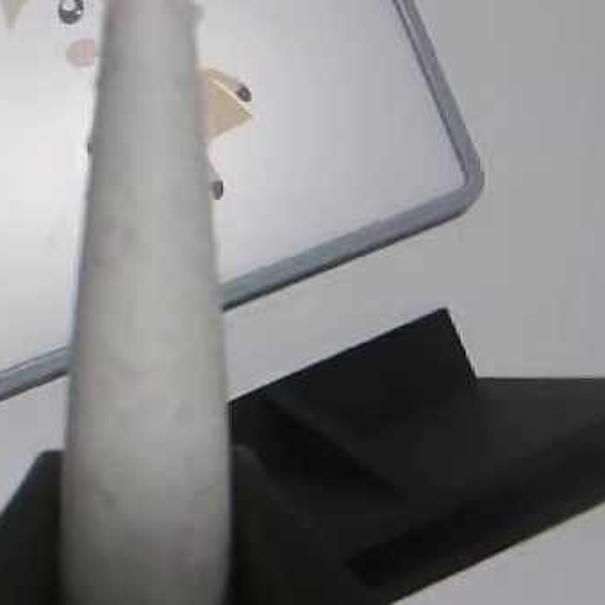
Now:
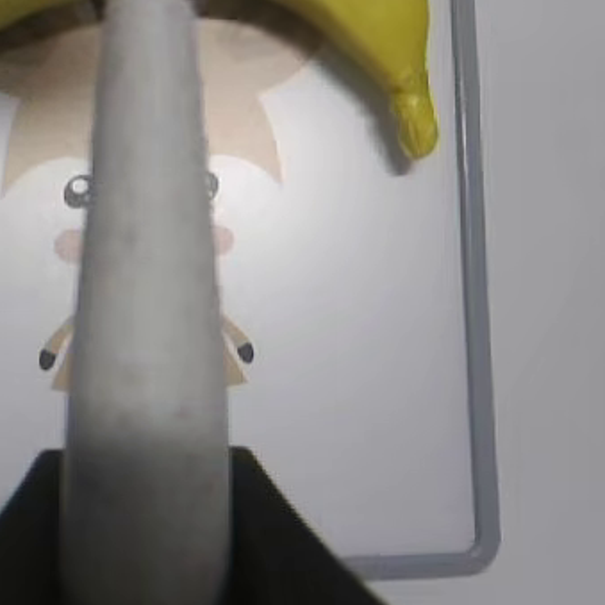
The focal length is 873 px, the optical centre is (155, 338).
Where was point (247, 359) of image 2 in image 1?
[246, 99]
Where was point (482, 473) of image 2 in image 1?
[452, 123]
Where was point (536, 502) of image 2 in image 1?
[499, 135]
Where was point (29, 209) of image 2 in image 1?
[36, 35]
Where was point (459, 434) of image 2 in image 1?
[424, 100]
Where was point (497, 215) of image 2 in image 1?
out of view
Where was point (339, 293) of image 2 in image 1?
[297, 22]
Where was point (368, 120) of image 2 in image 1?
out of view
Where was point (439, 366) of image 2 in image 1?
[392, 53]
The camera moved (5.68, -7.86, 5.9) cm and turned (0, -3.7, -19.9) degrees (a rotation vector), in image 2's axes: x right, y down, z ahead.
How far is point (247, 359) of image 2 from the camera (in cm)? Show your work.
Match in image 1: (246, 99)
Lens distortion: small
With the camera's turn undone = (246, 99) rotated by (0, 3.7, 19.9) degrees = (380, 152)
Parallax in y = 152 - 359 = -207 px
Pixels from centre = 152 - 338 = -186 px
Depth = (focal length · move down - pixels from centre · move ahead) / parallax = (873 · (-7.86) - (-186) · 5.9) / (-207) = (-6861.78 - (-1097.4)) / (-207) = -5764.38 / (-207) = 27.8 cm
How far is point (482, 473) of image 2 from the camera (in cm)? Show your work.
Match in image 1: (452, 123)
Lens distortion: small
With the camera's turn undone = (452, 123) rotated by (0, 3.7, 19.9) degrees = (573, 244)
Parallax in y = 244 - 473 = -229 px
Pixels from centre = 244 - 338 = -94 px
Depth = (focal length · move down - pixels from centre · move ahead) / parallax = (873 · (-7.86) - (-94) · 5.9) / (-229) = (-6861.78 - (-554.6)) / (-229) = -6307.18 / (-229) = 27.5 cm
